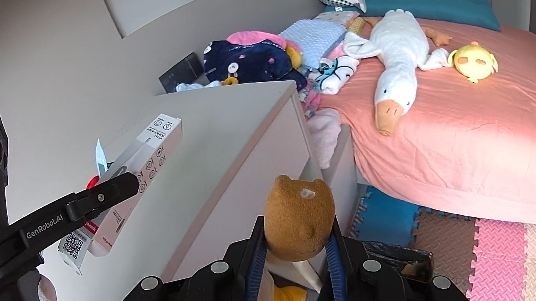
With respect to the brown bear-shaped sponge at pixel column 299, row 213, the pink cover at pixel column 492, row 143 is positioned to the right in the frame.
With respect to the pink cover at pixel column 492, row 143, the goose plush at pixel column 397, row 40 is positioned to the left in the frame.
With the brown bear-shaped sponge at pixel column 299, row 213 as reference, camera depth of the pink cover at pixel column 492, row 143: farther.
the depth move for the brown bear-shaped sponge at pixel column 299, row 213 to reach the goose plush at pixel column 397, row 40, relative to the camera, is farther
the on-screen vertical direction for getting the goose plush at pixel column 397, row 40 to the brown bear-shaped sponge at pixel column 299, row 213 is down
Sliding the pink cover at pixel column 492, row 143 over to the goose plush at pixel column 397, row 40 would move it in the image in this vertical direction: up.
